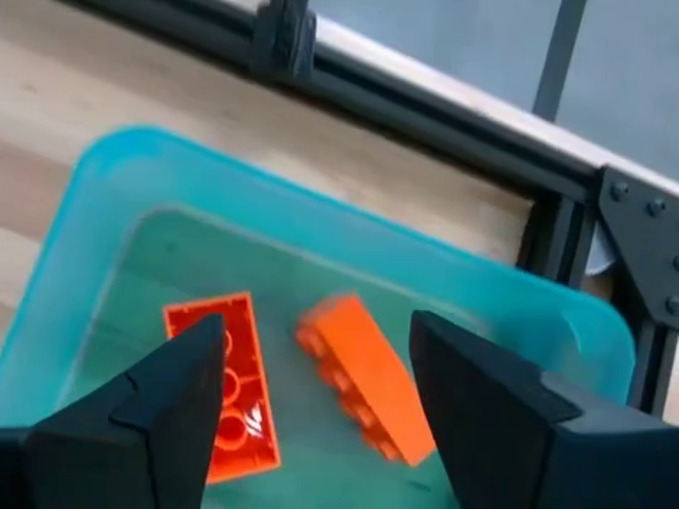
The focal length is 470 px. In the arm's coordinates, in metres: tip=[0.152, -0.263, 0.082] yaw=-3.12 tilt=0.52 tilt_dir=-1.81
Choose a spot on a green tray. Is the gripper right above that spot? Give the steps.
Green tray: pixel (98, 263)
Going straight down, the gripper lands at: (271, 322)
Gap right in the picture ~ -0.070 m
Gap up in the picture ~ 0.024 m
Picture right, in the arm's axes = (cos(yaw), sin(yaw)) = (cos(-3.12), sin(-3.12)) = (-1.000, -0.022)
Picture up, in the arm's axes = (-sin(yaw), cos(yaw)) = (0.022, -1.000)
Move = gap right * picture right + gap up * picture up = -0.070 * (-1.000, -0.022) + 0.024 * (0.022, -1.000) = (0.071, -0.022) m
New position = tip + move = (0.152, -0.263) + (0.071, -0.022) = (0.223, -0.285) m
Length of the move = sqrt(0.071**2 + (-0.022)**2) = 0.074 m
Lined up (within 0.02 m)? 0.074 >= 0.02, so no
